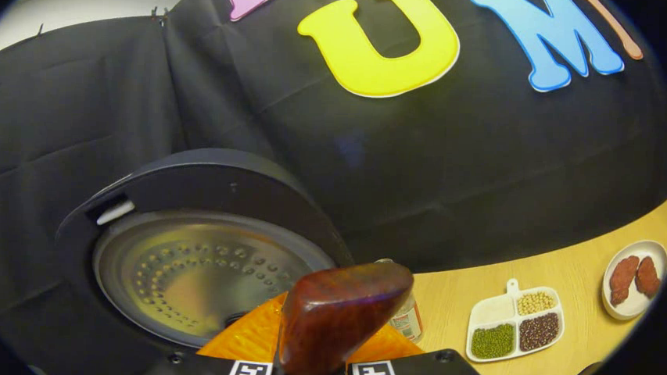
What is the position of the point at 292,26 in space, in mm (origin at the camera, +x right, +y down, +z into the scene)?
(-88, -444, 478)

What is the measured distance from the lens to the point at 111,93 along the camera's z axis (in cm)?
55.0

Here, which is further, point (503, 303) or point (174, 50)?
point (174, 50)

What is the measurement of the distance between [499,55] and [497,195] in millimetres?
325

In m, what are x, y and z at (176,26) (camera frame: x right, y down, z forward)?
(-0.573, -0.703, 0.605)

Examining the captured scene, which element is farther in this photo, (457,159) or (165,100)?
(165,100)

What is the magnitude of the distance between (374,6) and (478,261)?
0.685m

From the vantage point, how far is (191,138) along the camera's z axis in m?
0.625

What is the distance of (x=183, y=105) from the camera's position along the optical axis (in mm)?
622

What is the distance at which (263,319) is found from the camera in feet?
0.311

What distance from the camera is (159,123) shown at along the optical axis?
0.611 m

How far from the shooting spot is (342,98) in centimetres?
49.4

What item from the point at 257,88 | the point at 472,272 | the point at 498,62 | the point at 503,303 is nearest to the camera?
the point at 503,303

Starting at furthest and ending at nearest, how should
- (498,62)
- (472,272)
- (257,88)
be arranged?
(257,88) → (472,272) → (498,62)

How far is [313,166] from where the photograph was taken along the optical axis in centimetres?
57.0

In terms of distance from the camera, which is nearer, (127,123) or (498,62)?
(498,62)

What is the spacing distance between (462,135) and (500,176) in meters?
0.123

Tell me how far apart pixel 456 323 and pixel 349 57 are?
61.4 cm

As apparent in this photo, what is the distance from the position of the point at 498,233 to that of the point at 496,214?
0.051 meters

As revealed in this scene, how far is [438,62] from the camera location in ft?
1.288

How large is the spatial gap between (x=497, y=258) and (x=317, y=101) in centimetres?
58.3

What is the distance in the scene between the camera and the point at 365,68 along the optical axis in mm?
450

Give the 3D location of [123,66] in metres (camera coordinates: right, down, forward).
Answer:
(-0.774, -0.529, 0.569)
